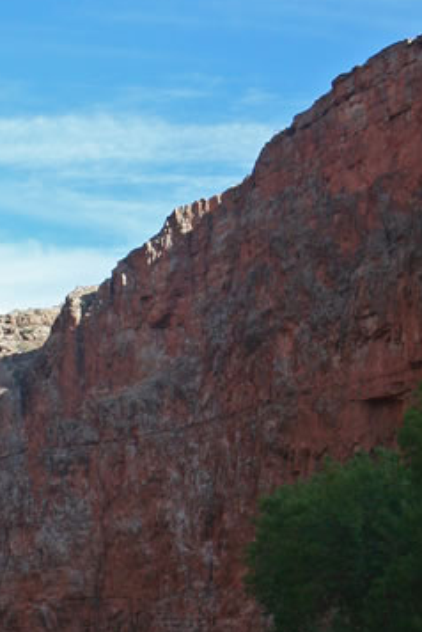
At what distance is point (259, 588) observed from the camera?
110 ft

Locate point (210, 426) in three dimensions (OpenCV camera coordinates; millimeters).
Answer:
(-33, 4114, 57739)

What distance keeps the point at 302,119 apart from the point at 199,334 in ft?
32.7

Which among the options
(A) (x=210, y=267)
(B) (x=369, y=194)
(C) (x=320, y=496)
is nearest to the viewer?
(C) (x=320, y=496)

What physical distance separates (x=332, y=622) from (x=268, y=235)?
25824 mm

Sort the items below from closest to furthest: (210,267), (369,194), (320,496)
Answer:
1. (320,496)
2. (369,194)
3. (210,267)

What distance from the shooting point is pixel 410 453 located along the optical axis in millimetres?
31887

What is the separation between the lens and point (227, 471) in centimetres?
5607

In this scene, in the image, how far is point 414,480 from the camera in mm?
30426

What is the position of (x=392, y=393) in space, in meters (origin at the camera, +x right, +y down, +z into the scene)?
(5.56, 2.36, 47.59)

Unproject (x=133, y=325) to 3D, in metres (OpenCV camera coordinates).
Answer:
(-3.19, 0.41, 64.48)

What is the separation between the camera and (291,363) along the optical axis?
173 feet

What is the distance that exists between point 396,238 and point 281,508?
57.9 feet

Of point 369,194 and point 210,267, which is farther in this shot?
point 210,267

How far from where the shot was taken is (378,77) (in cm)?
5053

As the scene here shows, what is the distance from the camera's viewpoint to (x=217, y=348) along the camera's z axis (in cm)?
5805

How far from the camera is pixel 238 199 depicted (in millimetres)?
58885

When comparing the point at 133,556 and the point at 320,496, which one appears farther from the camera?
the point at 133,556

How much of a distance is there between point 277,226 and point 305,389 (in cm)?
666

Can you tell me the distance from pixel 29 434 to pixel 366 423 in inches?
995

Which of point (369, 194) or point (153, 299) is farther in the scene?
point (153, 299)

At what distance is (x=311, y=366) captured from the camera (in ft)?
170

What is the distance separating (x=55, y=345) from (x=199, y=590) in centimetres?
1737
